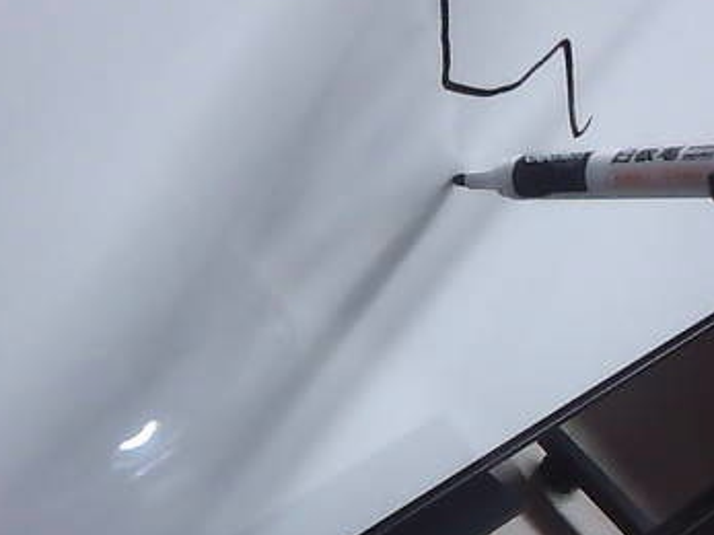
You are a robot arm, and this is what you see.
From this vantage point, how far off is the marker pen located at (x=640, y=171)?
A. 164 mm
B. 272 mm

B. 272 mm

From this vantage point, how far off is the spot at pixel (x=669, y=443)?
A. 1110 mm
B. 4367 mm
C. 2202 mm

A. 1110 mm

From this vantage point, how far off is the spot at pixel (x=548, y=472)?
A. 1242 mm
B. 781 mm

A. 1242 mm

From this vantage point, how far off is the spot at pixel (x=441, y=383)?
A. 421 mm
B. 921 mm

A. 421 mm

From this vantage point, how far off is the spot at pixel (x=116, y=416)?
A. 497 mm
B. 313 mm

B. 313 mm

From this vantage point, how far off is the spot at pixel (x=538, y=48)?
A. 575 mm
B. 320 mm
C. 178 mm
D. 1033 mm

B. 320 mm

